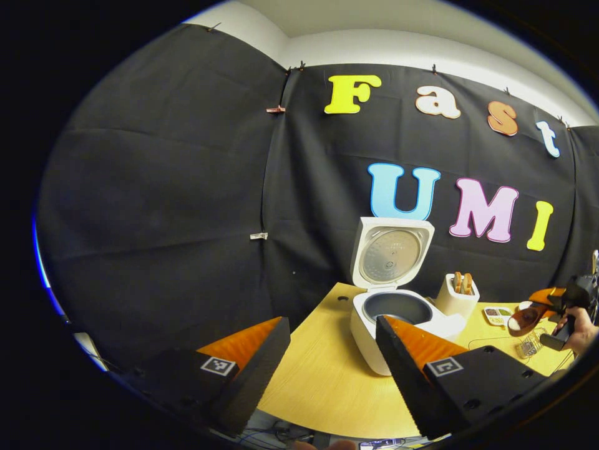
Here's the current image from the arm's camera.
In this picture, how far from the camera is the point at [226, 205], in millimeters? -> Roughly 789mm.
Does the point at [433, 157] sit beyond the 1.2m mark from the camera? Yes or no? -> No.
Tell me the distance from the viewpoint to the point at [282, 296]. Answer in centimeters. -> Roughly 105.7cm.
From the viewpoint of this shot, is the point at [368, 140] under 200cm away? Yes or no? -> Yes.
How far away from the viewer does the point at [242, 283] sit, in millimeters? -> Roughly 890mm.
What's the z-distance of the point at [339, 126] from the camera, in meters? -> Roughly 0.858m.
